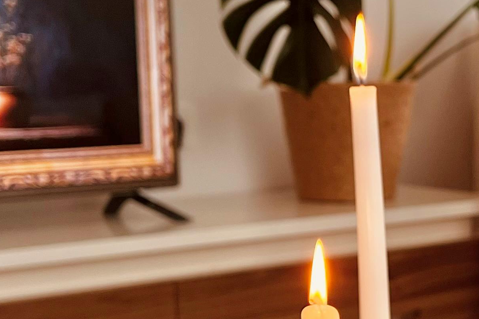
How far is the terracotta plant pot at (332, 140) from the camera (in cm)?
233.4
